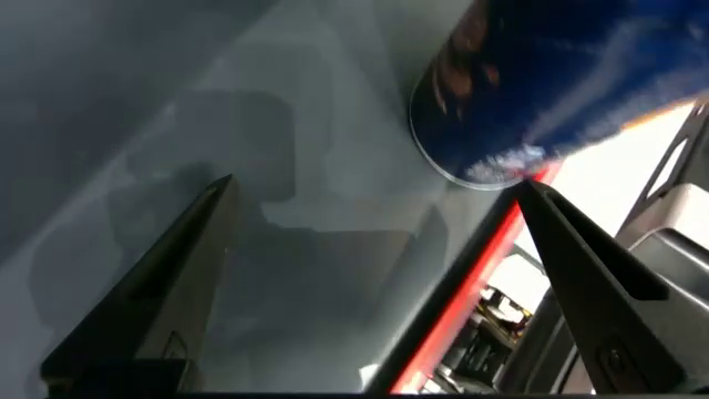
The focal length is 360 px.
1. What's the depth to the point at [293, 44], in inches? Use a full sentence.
Along the camera's viewing axis, the point at [293, 44] is 6.7 in out.
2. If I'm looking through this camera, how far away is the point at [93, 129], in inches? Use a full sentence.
The camera sees the point at [93, 129] at a depth of 6.0 in.
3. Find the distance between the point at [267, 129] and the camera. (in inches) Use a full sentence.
The depth of the point at [267, 129] is 6.3 in.
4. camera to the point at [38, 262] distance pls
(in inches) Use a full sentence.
The scene depth at the point at [38, 262] is 5.5 in.
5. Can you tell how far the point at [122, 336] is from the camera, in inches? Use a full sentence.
The distance from the camera to the point at [122, 336] comes out to 2.8 in.
